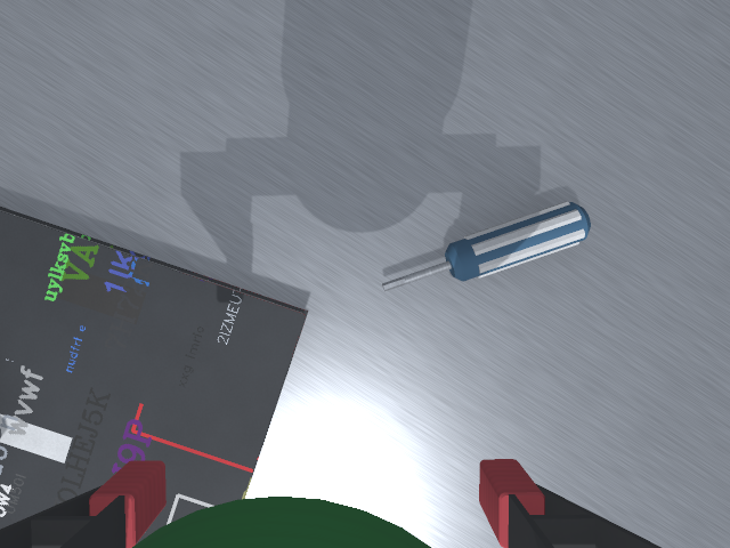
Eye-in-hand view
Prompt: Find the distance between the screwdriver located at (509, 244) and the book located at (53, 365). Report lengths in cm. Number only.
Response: 21

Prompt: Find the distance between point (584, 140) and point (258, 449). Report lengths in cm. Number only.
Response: 20

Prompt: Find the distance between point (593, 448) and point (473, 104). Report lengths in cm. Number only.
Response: 17

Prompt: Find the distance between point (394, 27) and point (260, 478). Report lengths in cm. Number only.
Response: 22

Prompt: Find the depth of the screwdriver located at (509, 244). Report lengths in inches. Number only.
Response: 8

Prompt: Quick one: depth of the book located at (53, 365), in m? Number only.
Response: 0.20

